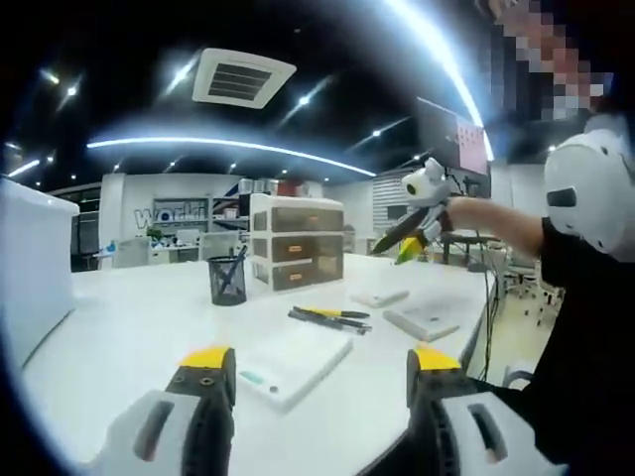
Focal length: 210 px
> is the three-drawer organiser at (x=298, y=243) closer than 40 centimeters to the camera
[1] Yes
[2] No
[2]
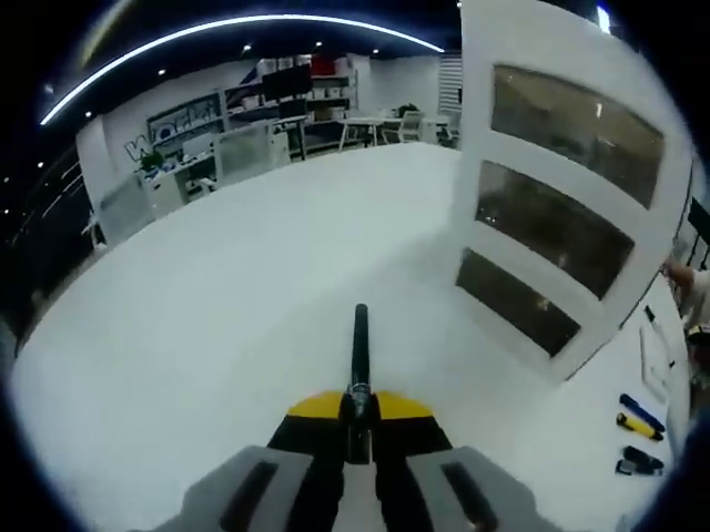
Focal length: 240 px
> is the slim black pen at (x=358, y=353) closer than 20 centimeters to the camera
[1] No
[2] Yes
[2]
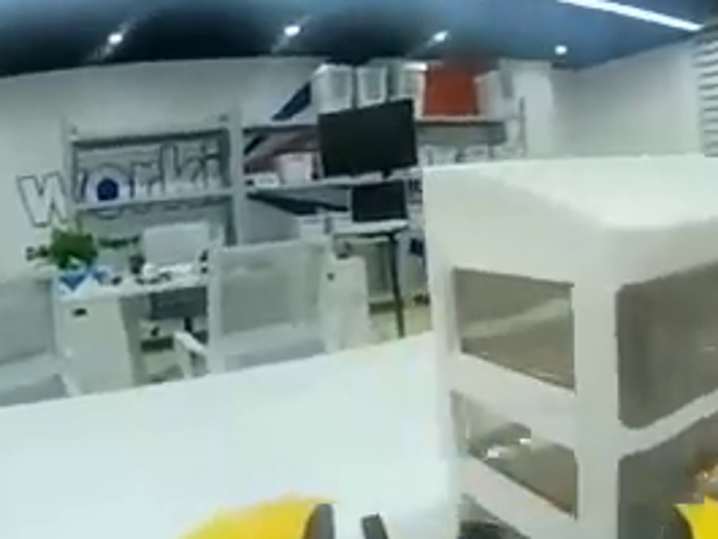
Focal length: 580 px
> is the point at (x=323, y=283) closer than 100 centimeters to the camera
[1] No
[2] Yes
[1]
